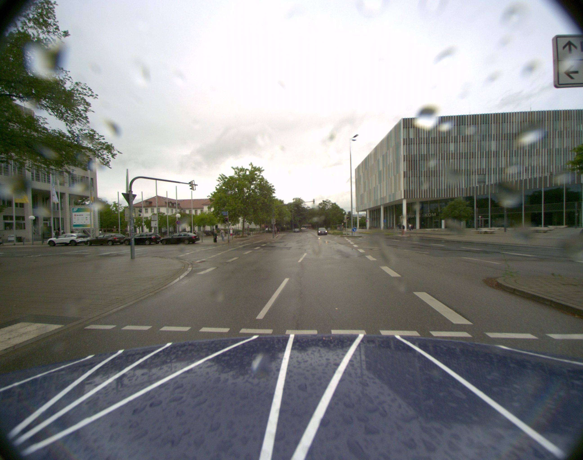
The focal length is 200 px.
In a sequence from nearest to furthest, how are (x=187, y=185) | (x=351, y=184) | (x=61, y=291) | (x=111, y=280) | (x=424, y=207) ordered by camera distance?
(x=61, y=291) < (x=111, y=280) < (x=187, y=185) < (x=351, y=184) < (x=424, y=207)

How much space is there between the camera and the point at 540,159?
161 feet

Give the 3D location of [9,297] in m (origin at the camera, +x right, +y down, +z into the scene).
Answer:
(-7.35, 1.70, 5.32)

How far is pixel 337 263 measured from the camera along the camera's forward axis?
30.4 ft

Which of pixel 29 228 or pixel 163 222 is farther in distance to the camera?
pixel 163 222

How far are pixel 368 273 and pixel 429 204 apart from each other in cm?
6188

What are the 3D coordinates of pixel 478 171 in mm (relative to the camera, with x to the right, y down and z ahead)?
(45555, -14836, 50140)

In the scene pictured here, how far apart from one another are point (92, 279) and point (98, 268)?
297cm

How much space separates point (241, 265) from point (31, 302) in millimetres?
6277

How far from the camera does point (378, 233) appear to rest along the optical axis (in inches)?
1601

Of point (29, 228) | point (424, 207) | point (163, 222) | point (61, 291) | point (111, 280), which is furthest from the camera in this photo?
point (424, 207)

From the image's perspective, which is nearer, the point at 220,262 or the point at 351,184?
the point at 220,262

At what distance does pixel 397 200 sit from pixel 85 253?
59.9 meters

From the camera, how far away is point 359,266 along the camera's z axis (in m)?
8.25

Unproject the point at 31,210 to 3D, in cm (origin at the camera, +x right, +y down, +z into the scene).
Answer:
(-4305, -366, 3376)

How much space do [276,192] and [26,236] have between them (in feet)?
137

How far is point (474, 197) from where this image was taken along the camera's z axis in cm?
4884

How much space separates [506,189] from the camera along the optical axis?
4402 centimetres

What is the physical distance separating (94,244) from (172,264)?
2307cm

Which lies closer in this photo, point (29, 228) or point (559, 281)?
point (559, 281)

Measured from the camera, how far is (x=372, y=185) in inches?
2885

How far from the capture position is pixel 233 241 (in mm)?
26996

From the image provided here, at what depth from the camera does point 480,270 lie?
22.0ft
